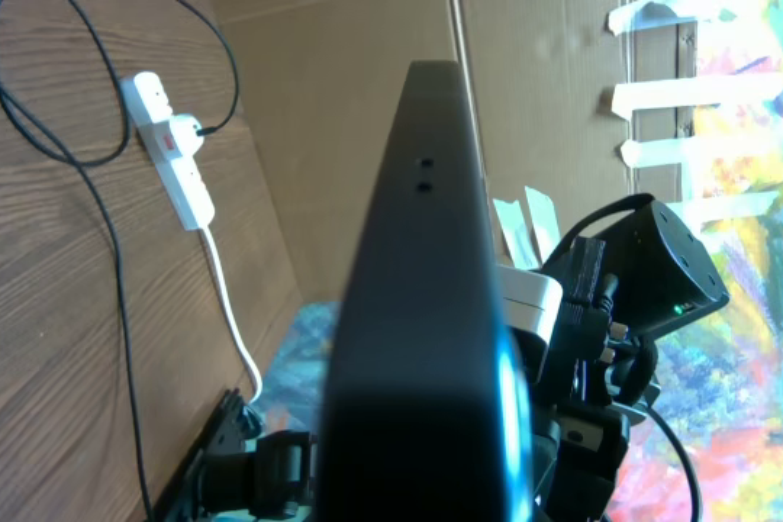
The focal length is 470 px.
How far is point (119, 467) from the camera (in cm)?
46.6
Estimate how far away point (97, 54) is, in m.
0.536
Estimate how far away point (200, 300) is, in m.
0.662
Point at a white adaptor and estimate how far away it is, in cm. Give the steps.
Location: (173, 142)
Edges: (143, 73), (212, 219)
Apparent size = sqrt((212 - 143)^2 + (219 - 73)^2) = 161 px
Physical size: about 20.2 cm
Distance from the camera = focal length * physical size / apparent size = 470 * 20.2 / 161 = 59.0 cm
